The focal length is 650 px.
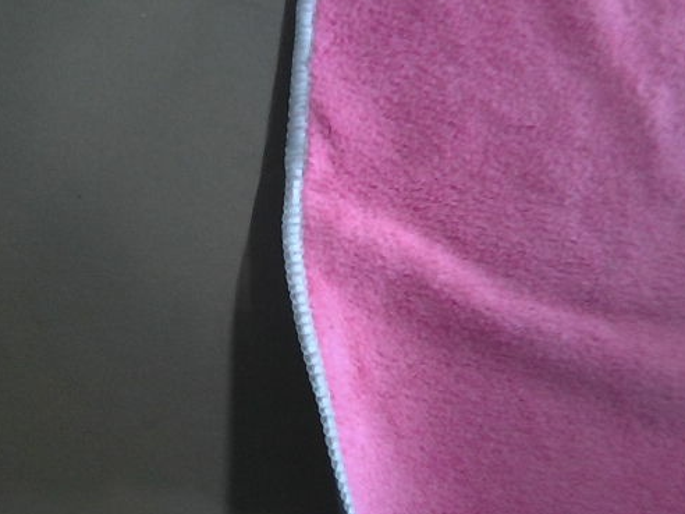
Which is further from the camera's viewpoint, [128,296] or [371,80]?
[371,80]

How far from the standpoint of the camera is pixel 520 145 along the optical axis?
247mm

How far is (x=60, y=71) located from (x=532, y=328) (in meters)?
0.185

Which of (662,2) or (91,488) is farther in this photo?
(662,2)

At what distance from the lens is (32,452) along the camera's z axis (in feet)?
0.673

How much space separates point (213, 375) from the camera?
8.67 inches

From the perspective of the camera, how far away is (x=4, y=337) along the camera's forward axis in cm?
20.6

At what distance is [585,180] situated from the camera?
0.829 ft

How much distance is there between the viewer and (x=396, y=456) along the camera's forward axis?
21.7cm

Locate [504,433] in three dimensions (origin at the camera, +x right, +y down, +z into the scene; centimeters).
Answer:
(5.6, 6.2, 22.5)

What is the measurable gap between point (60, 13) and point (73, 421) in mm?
137

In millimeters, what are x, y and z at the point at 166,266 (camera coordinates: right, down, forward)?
(-60, 3, 220)

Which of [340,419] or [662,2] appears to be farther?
[662,2]

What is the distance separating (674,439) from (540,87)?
0.462 feet

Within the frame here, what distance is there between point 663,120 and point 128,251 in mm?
212

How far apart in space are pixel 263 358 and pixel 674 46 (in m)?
0.207

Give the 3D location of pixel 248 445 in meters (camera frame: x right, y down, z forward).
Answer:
(-0.032, 0.065, 0.221)

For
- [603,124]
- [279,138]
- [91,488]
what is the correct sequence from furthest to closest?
1. [603,124]
2. [279,138]
3. [91,488]

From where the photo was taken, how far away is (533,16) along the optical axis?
254 mm

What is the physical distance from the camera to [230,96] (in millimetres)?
230

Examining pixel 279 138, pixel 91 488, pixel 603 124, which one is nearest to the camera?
pixel 91 488

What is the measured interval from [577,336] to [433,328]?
0.054 metres

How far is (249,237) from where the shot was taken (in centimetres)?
22.7
